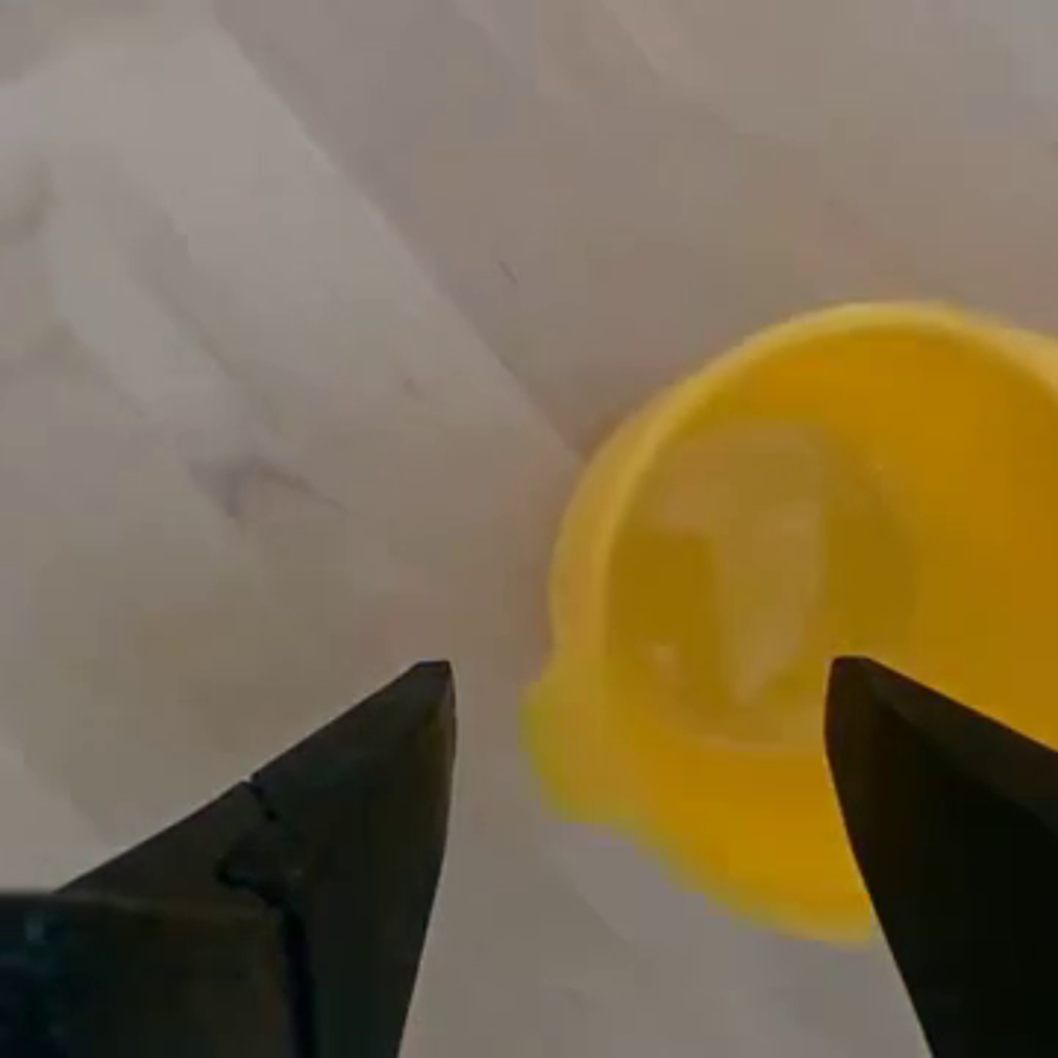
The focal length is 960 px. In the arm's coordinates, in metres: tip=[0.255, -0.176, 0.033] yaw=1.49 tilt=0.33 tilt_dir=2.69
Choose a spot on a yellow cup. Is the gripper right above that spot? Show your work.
Yellow cup: pixel (968, 501)
Going straight down, the gripper lands at: (580, 638)
Offset right in the image ≈ 0.062 m
Offset up in the image ≈ 0.022 m
Image right, in the arm's axes = (cos(yaw), sin(yaw)) = (cos(1.49), sin(1.49)) = (0.081, 0.997)
Image up, in the arm's axes = (-sin(yaw), cos(yaw)) = (-0.997, 0.081)
Move = offset right × image right + offset up × image up = 0.062 × (0.081, 0.997) + 0.022 × (-0.997, 0.081) = (-0.017, 0.064) m
Goal = tip + move = (0.255, -0.176) + (-0.017, 0.064) = (0.238, -0.112) m
Length of the move = √((-0.017)² + 0.064²) = 0.066 m
Lined up (within 0.02 m)? 0.066 ≥ 0.02, so no
